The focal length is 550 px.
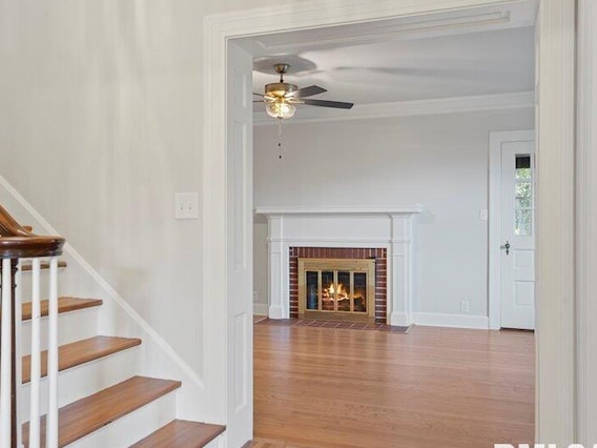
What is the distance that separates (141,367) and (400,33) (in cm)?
207

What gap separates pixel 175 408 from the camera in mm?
2708

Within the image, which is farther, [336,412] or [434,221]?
[434,221]

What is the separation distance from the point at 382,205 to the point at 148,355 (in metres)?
4.10

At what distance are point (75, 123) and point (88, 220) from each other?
1.70 ft

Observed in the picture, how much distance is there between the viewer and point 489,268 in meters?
6.10

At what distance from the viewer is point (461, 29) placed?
2.60 m

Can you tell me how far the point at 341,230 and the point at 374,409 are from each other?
3.30m

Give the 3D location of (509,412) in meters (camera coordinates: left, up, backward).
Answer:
(-1.27, -1.14, -3.35)

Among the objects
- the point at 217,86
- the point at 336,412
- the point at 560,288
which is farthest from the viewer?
the point at 336,412

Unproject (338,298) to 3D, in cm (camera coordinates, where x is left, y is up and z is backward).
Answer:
(-48, -88, -657)

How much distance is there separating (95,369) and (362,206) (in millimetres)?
4293

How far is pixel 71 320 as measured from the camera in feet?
8.86

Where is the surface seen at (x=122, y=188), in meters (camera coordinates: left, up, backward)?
(0.91, 0.18, -2.83)

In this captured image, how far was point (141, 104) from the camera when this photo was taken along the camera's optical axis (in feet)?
9.18

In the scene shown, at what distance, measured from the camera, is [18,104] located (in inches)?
120

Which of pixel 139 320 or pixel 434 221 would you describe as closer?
pixel 139 320

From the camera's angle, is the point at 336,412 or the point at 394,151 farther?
the point at 394,151

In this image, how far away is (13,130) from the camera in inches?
121

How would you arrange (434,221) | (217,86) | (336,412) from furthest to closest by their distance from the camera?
(434,221) → (336,412) → (217,86)

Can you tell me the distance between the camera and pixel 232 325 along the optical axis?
107 inches

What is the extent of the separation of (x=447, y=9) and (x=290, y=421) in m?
2.27

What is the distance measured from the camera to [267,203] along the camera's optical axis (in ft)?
23.1
